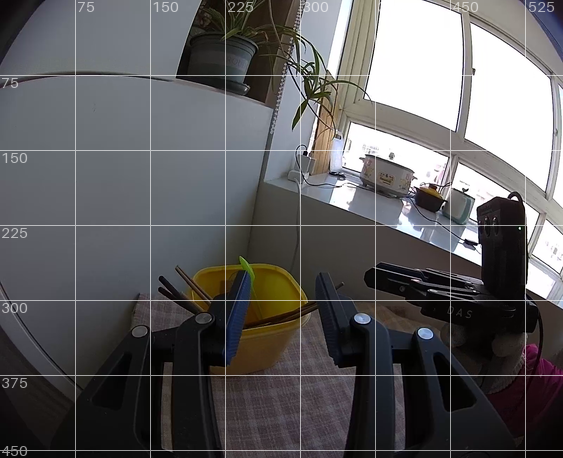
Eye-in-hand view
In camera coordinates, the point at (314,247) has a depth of 570 mm.
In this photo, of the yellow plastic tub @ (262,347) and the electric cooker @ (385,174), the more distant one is the electric cooker.
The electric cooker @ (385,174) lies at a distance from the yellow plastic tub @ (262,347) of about 865 mm.
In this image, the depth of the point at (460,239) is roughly 541 mm.
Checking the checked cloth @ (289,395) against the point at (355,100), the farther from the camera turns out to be the point at (355,100).
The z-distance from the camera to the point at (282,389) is 255 mm.
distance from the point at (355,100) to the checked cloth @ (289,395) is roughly 1302 mm
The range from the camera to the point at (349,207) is 547 mm.
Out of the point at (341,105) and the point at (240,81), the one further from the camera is the point at (341,105).
